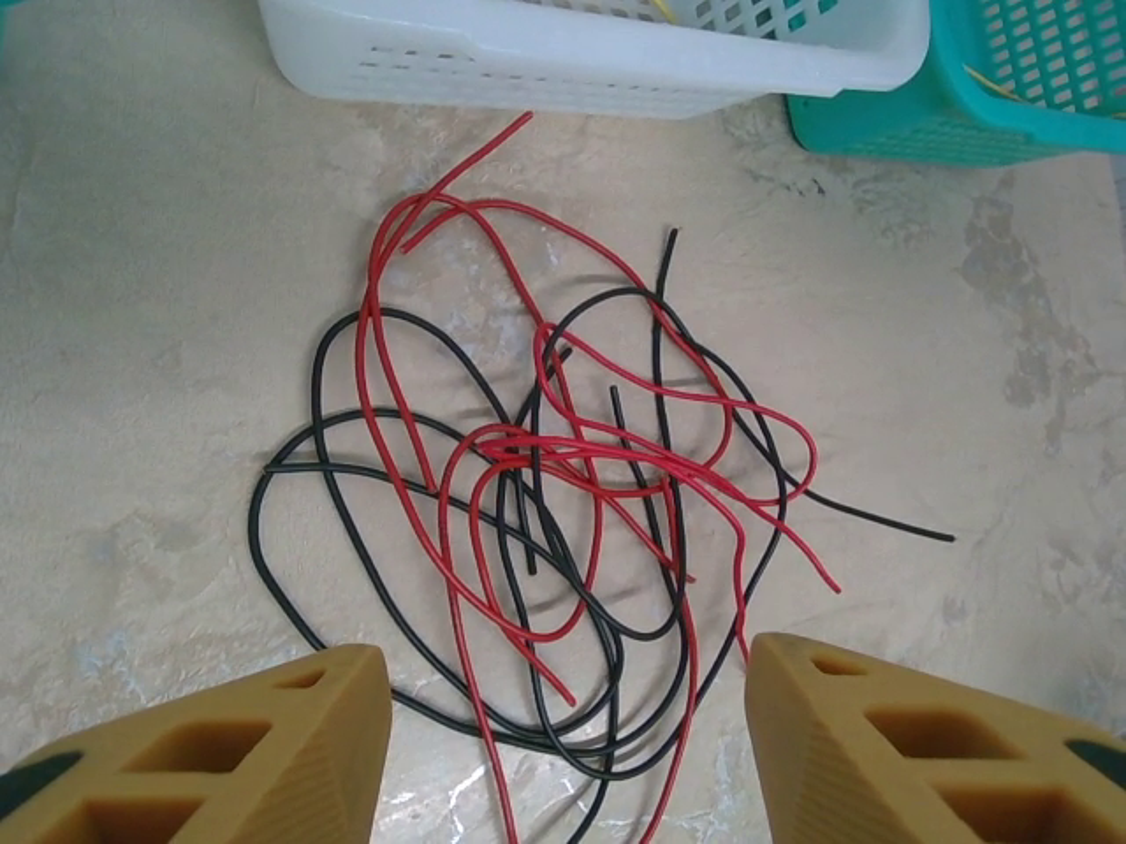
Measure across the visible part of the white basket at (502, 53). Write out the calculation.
Physical span ≈ 23.5 cm
Opposite edges: (277, 58), (922, 58)
Span in the image = 922 - 277 = 645 px
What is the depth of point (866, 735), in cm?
6.5
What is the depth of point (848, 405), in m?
0.372
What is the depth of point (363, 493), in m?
0.245
